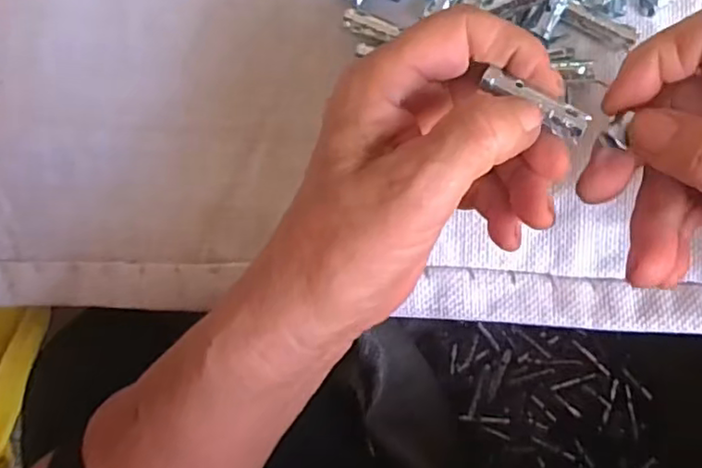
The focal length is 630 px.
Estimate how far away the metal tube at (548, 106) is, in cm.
20.9
